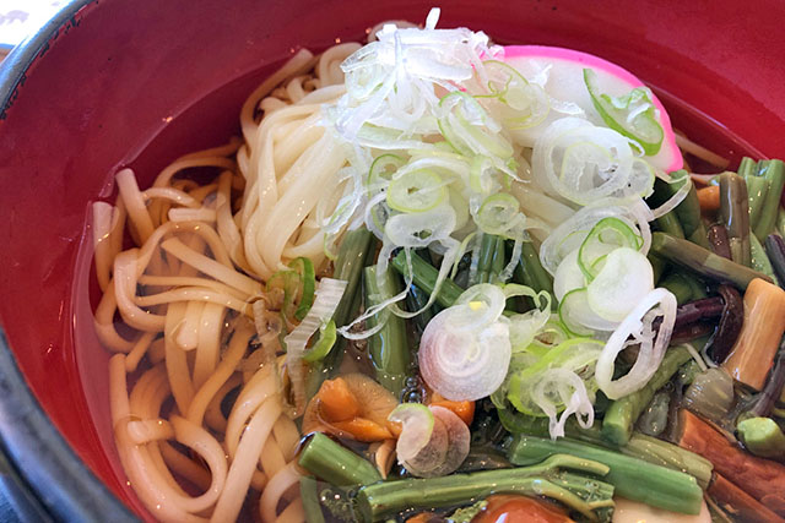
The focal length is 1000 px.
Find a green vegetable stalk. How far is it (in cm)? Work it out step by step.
Location: (631, 448)
Endpoints: (498, 412), (712, 468)
Size in the image = √((712 − 498)² + (468 − 412)²) = 221 px
Physical size ≈ 4.7 cm
Distance = focal length × physical size / size in the image = 1000 × 4.7 / 221 = 21.3 cm
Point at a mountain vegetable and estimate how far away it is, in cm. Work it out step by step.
Location: (620, 473)
Endpoints: (514, 441), (700, 500)
Size in the image = √((700 − 514)² + (500 − 441)²) = 195 px
Physical size ≈ 4.1 cm
Distance = focal length × physical size / size in the image = 1000 × 4.1 / 195 = 21.0 cm
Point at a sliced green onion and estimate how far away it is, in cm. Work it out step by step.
Location: (555, 359)
Endpoints: (510, 402), (601, 343)
Size in the image = √((601 − 510)² + (402 − 343)²) = 108 px
Physical size ≈ 2.3 cm
Distance = focal length × physical size / size in the image = 1000 × 2.3 / 108 = 21.3 cm
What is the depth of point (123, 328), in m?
0.242
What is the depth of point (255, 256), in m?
0.252
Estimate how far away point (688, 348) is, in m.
0.226
